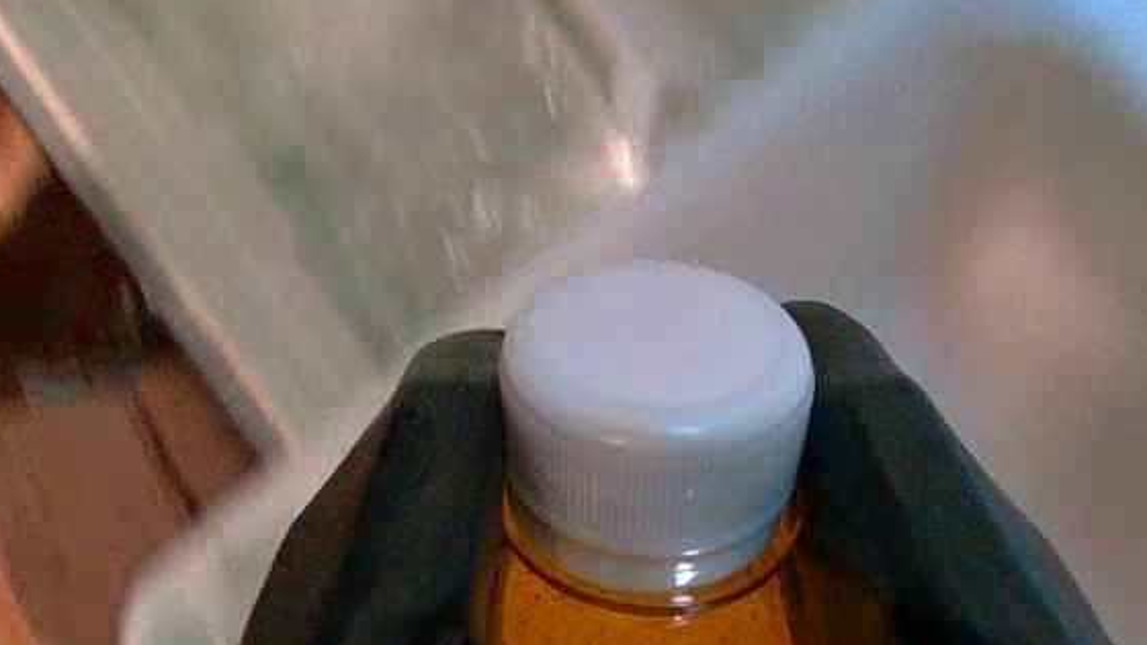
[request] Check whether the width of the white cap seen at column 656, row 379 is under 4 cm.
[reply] yes
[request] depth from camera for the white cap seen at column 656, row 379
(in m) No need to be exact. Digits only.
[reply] 0.07
